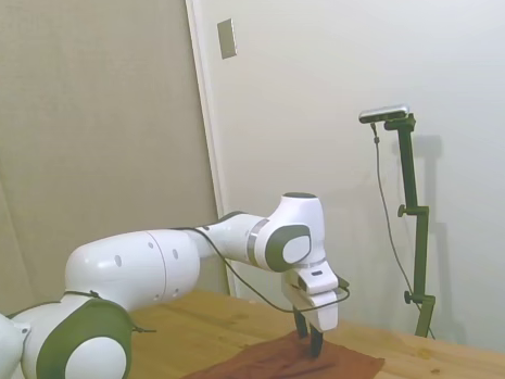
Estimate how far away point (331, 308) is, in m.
0.798
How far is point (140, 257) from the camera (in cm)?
55.2
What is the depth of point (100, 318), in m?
0.488
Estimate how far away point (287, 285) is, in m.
0.946
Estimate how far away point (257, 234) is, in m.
0.756
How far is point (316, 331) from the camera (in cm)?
86.2
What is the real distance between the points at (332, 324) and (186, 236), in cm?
35.0
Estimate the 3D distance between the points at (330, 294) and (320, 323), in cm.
5.6
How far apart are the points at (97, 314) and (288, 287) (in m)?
0.522
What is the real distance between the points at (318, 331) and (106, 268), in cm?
48.8
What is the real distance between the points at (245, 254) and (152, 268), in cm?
25.3
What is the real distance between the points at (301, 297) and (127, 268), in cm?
43.2
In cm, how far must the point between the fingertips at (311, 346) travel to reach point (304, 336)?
3.2
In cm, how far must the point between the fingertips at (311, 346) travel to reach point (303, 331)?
3.7
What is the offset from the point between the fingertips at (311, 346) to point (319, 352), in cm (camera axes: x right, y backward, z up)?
1.3, 3.7, -0.2
